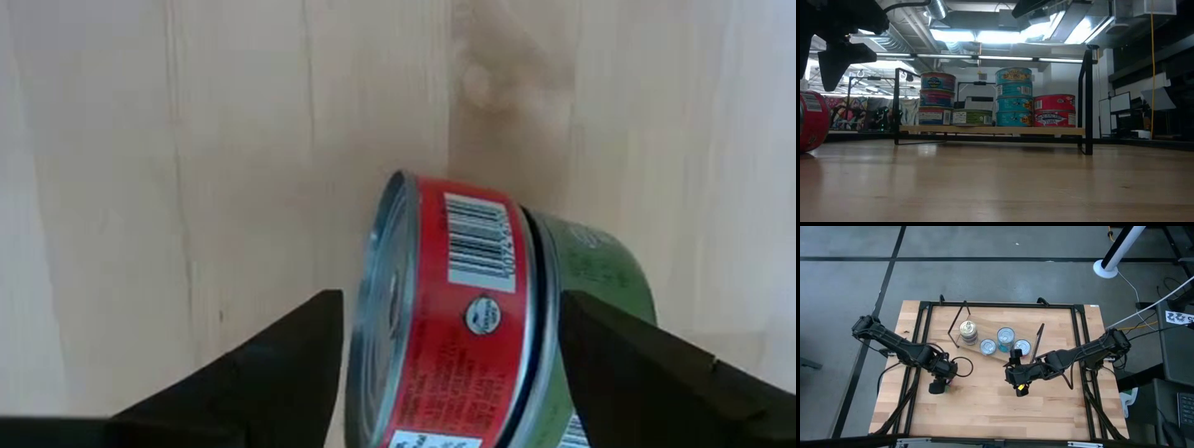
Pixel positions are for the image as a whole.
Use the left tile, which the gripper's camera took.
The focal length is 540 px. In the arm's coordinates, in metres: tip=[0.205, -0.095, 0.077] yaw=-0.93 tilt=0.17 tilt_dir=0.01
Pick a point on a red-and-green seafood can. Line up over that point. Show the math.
Red-and-green seafood can: at (477, 338)
Where the gripper would land: (452, 304)
Gap right in the image ≈ 0.005 m
Gap up in the image ≈ -0.008 m
Image right, in the arm's axes = (cos(yaw), sin(yaw)) = (cos(-0.93), sin(-0.93)) = (0.598, -0.802)
Image up, in the arm's axes = (-sin(yaw), cos(yaw)) = (0.802, 0.598)
Move = gap right × image right + gap up × image up = 0.005 × (0.598, -0.802) + (-0.008) × (0.802, 0.598) = (-0.003, -0.009) m
Goal = tip + move = (0.205, -0.095) + (-0.003, -0.009) = (0.202, -0.104) m
Distance to move = √((-0.003)² + (-0.009)²) = 0.009 m
Lined up before the move (within 0.02 m)? 0.009 < 0.02, so yes
